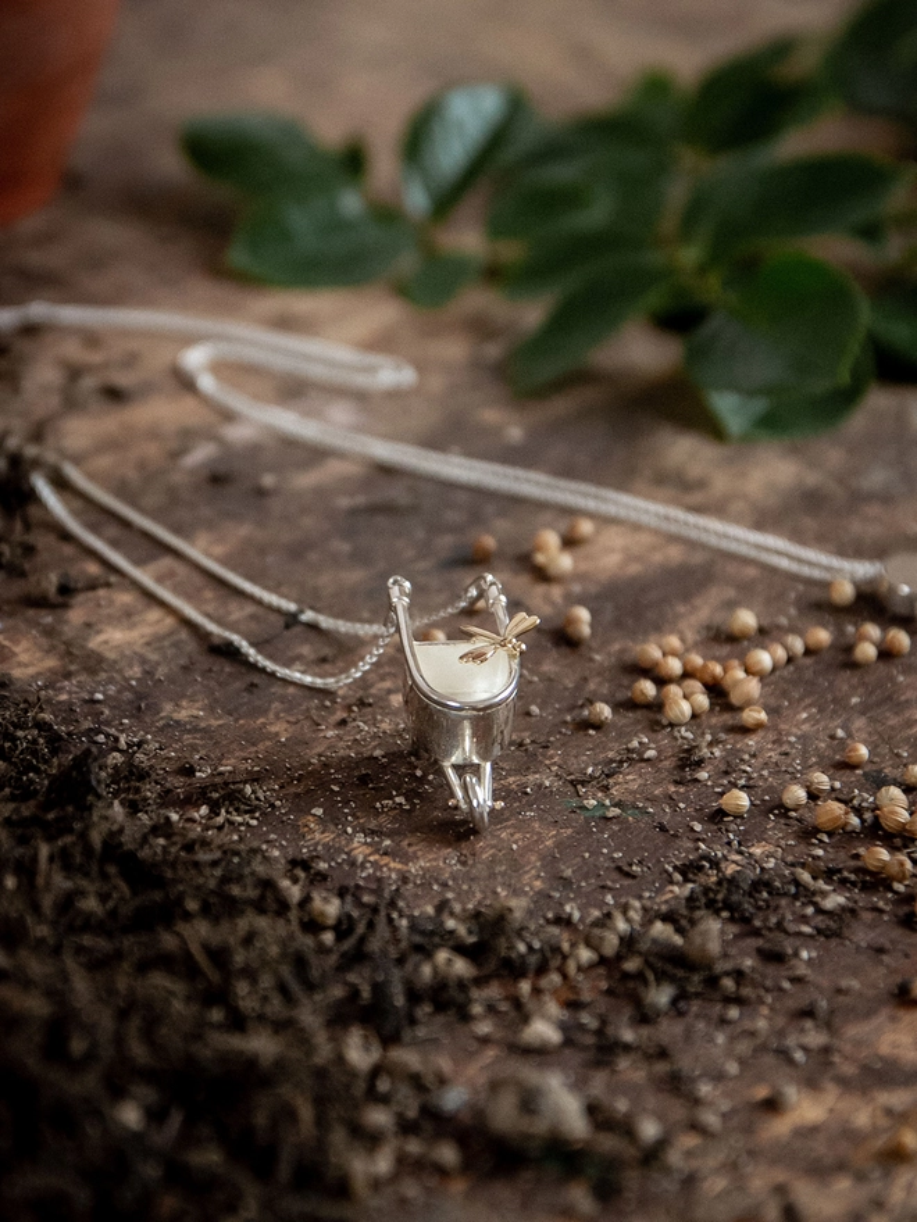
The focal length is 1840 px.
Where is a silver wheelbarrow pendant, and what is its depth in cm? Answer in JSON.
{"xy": [461, 693], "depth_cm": 14.9}
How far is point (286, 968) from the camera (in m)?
0.14
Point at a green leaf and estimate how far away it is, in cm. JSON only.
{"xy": [785, 200], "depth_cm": 20.0}
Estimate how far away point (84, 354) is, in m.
0.20
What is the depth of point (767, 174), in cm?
20.1
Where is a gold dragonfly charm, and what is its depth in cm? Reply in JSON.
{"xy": [496, 640], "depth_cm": 15.3}
